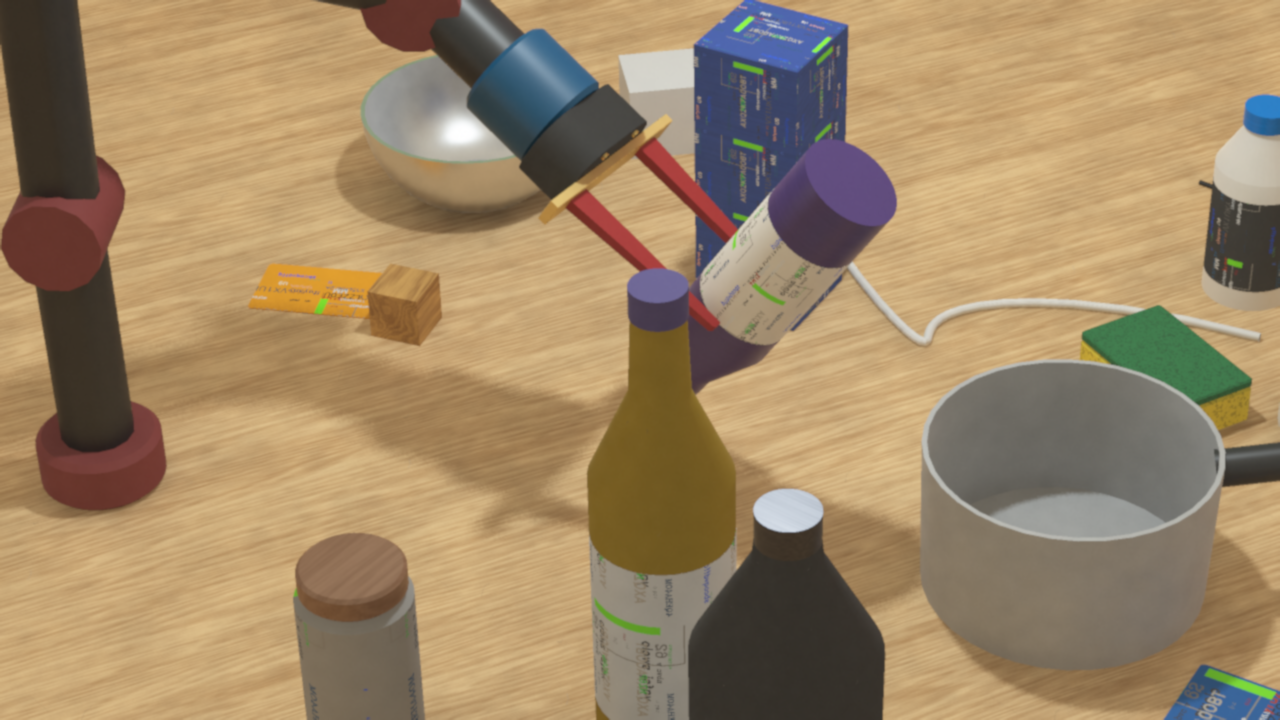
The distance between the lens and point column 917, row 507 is 1.74 metres.
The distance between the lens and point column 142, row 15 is 2.26 metres.
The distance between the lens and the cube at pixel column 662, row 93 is 2.05 metres.
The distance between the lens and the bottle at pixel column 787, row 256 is 1.60 metres.
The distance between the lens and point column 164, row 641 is 1.65 metres.
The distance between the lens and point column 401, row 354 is 1.88 metres.
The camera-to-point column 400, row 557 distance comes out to 1.50 metres.
